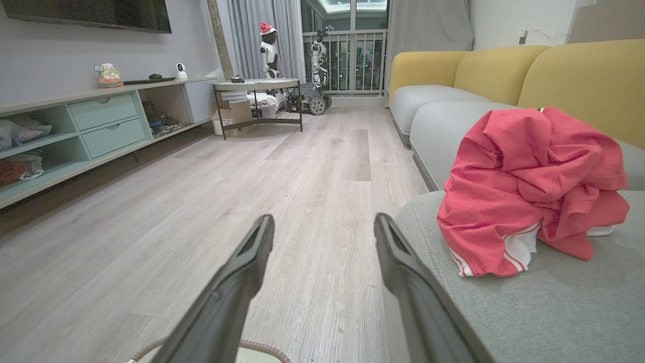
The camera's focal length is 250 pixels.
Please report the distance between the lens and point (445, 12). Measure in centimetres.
297.2

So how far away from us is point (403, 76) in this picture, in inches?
105.9

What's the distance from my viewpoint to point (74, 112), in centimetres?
123.8

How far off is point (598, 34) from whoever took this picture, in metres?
1.270

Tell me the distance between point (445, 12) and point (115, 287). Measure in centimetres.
387.0

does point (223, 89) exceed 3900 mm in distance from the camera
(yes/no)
No.

